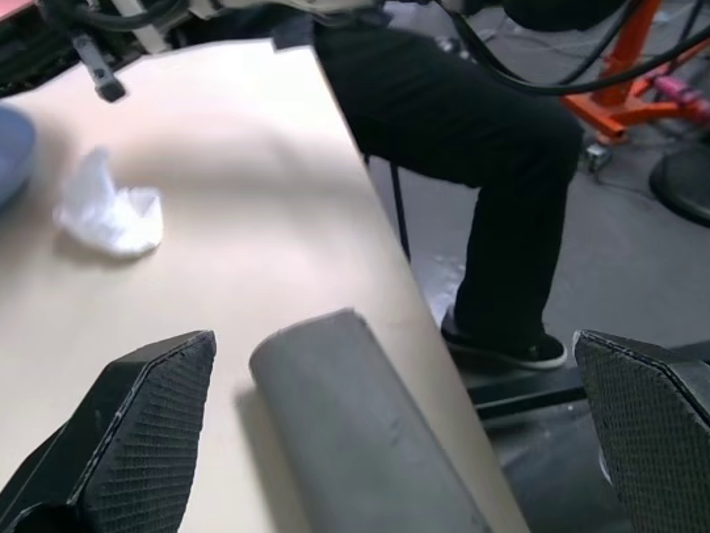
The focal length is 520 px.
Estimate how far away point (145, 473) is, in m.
0.069
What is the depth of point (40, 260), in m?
0.331
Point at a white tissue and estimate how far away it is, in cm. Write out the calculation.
Location: (114, 219)
Edges: (70, 179), (158, 245)
Span in the image = √((158 - 70)² + (245 - 179)²) = 110 px
True span ≈ 7.0 cm
Distance from the camera = focal length × true span / span in the image = 520 × 7.0 / 110 = 33.1 cm
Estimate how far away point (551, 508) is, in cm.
38.8
